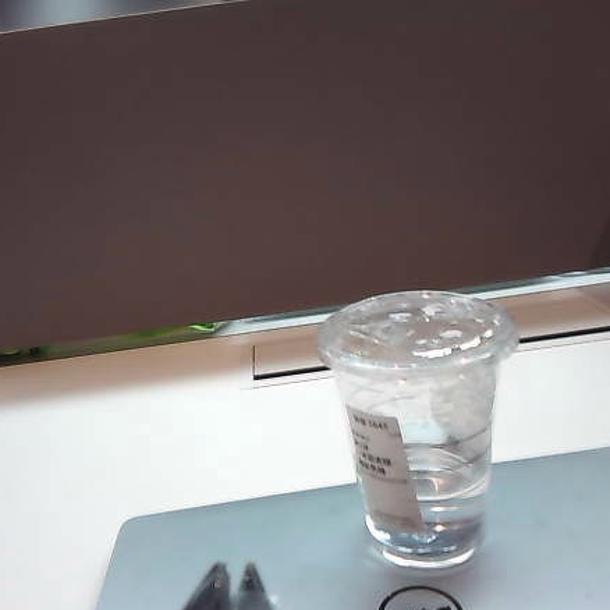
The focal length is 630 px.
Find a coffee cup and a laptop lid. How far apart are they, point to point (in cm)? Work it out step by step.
Coffee cup: at (421, 425), depth ≈ 30.8 cm
Laptop lid: at (577, 557), depth ≈ 33.0 cm
Offset in the image plane ≈ 11.1 cm
Depth offset = 33.0 - 30.8 = 2.2 cm
Distance = √(offset in the image plane² + depth offset²) = √(11.1² + 2.2²) = 11.3 cm
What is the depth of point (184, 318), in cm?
76.5
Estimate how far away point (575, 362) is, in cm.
58.3
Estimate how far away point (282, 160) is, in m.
0.687
